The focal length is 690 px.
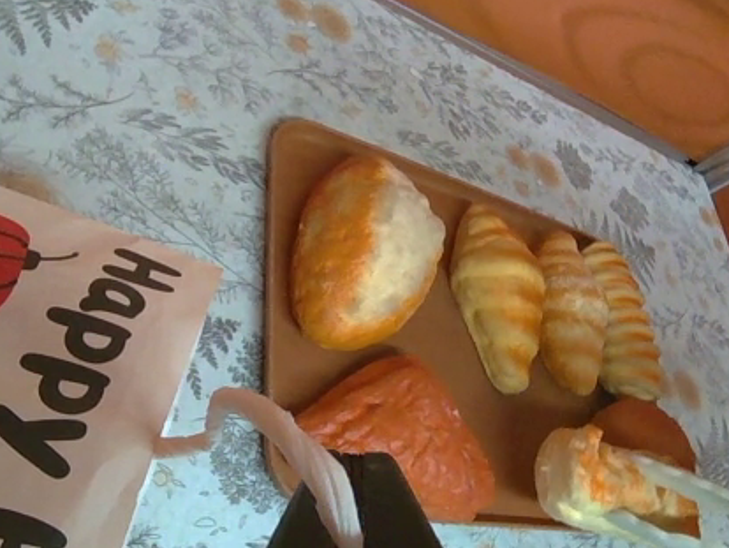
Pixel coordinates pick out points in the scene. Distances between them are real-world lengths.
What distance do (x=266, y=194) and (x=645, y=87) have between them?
1.950 ft

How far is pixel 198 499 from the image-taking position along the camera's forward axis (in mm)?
347

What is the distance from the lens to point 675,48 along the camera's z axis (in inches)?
31.14

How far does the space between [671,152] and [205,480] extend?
2.571 ft

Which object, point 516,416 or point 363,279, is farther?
point 516,416

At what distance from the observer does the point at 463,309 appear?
0.512 meters

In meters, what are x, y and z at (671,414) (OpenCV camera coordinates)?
(0.280, 0.128, 0.641)

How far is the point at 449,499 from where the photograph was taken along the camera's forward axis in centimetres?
39.8

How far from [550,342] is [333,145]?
0.741ft

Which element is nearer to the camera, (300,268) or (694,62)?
(300,268)

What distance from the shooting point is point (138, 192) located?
1.307 ft

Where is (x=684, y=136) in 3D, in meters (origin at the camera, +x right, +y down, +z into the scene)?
(0.433, -0.187, 0.938)

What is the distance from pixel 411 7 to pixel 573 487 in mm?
496

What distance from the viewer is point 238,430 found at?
0.375 metres

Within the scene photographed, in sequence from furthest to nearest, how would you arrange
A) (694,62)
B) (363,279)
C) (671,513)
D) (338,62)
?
(694,62), (338,62), (671,513), (363,279)

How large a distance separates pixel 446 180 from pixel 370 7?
18.9 cm

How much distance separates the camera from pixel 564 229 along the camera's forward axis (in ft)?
2.125

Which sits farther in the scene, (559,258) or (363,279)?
(559,258)

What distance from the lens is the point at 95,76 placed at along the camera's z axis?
0.413 meters

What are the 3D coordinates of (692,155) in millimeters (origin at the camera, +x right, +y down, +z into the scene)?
(464, -167, 980)

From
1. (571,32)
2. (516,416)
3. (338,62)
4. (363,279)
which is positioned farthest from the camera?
(571,32)

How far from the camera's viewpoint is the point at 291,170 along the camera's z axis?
1.552 ft

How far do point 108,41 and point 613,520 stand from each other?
17.25 inches
